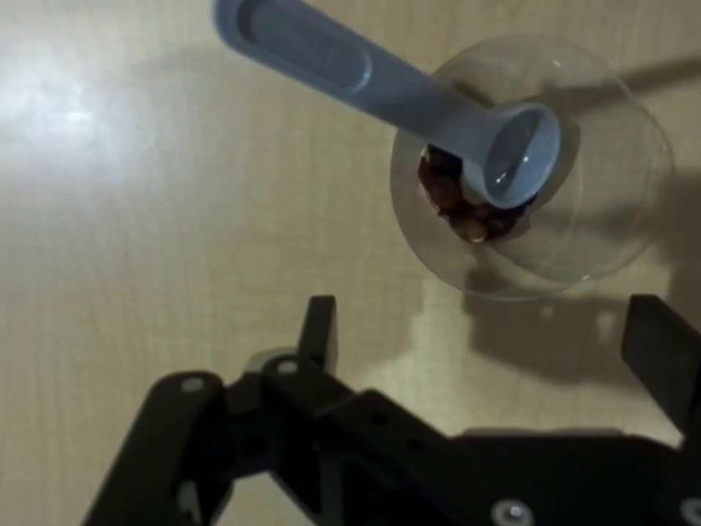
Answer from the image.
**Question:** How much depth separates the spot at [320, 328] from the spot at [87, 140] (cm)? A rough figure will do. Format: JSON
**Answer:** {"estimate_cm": 11}

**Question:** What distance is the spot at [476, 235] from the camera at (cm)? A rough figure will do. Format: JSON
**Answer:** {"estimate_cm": 22}

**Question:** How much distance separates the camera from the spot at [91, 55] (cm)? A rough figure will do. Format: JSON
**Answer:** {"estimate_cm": 24}

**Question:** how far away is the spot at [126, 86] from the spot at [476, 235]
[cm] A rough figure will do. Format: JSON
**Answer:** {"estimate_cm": 17}

